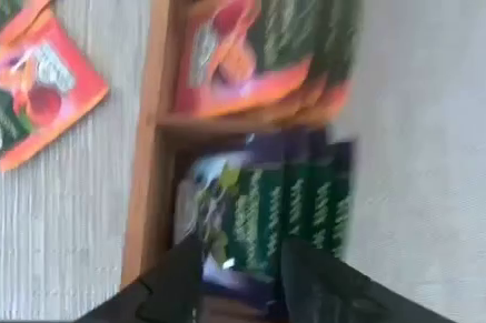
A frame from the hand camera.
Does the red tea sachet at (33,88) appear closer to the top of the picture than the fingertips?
Yes.
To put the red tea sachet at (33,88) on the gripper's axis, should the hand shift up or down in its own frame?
Shift up.
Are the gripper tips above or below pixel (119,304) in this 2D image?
In the 2D image, the gripper tips are above pixel (119,304).
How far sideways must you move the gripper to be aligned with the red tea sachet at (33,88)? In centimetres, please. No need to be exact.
11 cm left, more or less.
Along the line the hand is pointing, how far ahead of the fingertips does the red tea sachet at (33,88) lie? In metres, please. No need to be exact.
Around 0.11 m forward.
